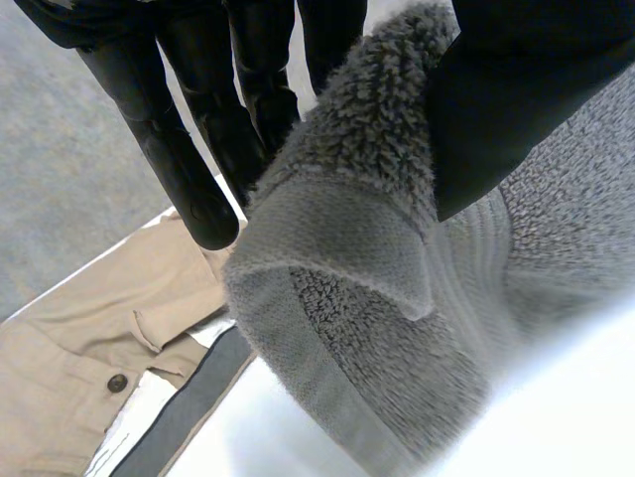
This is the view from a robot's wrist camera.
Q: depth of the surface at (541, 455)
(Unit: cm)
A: Approx. 23.3 centimetres.
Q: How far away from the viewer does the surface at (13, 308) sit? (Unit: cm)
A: Approx. 61.3 centimetres.
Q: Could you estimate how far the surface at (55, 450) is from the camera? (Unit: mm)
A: Approx. 339 millimetres.
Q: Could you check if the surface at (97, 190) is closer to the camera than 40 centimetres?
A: No.
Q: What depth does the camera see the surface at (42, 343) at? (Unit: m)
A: Approx. 0.422 metres.
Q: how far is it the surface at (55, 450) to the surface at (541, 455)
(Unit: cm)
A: Approx. 38.5 centimetres.
